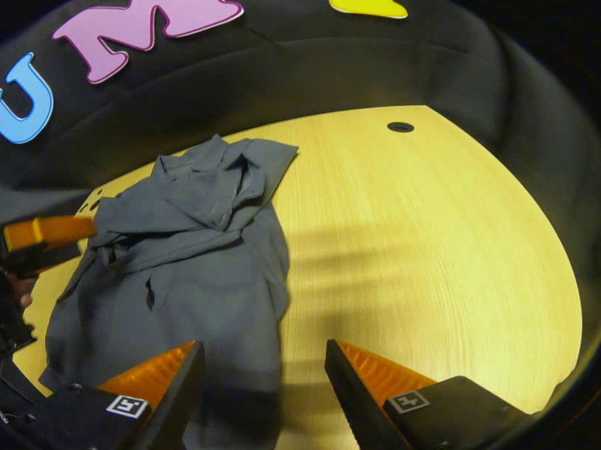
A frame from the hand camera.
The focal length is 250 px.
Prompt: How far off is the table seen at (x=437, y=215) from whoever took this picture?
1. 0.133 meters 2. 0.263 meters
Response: 2

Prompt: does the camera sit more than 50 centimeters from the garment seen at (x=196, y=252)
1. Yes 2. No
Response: 2

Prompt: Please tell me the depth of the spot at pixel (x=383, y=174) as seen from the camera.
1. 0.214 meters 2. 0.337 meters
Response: 2

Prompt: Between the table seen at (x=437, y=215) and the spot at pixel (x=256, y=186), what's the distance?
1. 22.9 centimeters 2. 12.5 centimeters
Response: 1

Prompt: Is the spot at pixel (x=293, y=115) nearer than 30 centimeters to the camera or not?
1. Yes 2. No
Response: 2

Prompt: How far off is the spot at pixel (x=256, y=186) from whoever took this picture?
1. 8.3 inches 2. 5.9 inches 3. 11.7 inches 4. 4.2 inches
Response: 3

